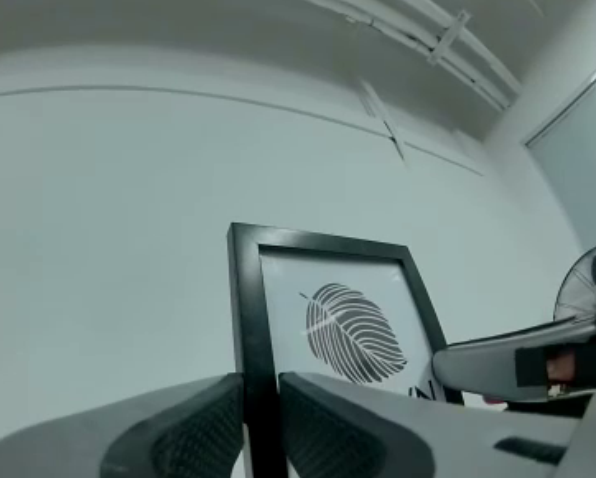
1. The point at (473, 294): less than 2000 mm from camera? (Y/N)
Y
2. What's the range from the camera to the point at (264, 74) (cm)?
108.5 cm
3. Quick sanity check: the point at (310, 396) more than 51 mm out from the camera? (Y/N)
Y
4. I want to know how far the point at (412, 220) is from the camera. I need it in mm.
946 mm
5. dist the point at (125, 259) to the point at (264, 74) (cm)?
107.0 cm
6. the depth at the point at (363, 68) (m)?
1.648 m
